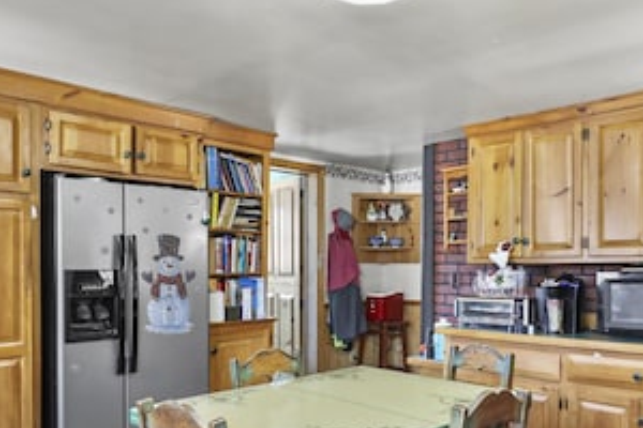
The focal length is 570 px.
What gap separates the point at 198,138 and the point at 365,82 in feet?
4.24

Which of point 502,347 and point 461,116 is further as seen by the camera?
point 461,116

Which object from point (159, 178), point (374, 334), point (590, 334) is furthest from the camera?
point (374, 334)

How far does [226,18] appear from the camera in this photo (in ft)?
8.37

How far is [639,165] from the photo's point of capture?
125 inches

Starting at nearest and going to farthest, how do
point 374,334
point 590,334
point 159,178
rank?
point 590,334
point 159,178
point 374,334

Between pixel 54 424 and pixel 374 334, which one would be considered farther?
pixel 374 334

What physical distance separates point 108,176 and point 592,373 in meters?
3.03

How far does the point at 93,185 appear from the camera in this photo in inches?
134

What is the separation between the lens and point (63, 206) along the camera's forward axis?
3.29m

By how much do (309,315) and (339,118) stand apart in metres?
2.24

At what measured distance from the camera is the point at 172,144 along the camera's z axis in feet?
12.8

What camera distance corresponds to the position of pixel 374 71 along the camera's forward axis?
3.16 meters

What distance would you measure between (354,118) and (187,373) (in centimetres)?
206

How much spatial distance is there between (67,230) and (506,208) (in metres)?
2.69

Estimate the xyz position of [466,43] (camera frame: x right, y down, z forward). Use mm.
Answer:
(682, -774, 2735)

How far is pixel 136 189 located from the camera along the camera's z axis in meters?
3.58

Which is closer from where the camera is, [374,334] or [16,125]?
[16,125]

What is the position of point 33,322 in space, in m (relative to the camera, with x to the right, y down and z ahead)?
(-1.58, 0.62, 3.23)

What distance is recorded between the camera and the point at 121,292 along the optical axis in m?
3.43

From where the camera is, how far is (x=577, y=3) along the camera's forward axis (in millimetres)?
2307

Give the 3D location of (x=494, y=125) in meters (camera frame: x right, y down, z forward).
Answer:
(1.17, -0.58, 3.87)

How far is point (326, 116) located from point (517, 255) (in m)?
1.60
